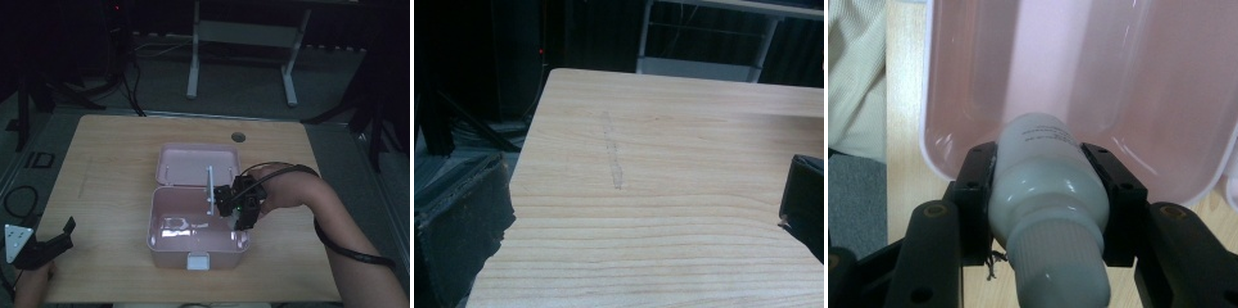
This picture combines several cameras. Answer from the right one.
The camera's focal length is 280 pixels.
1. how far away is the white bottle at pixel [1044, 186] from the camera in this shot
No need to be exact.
~7 centimetres
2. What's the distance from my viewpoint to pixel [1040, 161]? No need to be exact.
~8 centimetres
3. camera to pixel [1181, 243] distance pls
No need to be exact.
~6 centimetres
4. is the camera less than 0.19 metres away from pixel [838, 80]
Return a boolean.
False
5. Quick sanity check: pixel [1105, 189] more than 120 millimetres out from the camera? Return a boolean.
False
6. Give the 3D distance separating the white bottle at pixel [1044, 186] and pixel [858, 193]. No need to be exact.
~103 centimetres
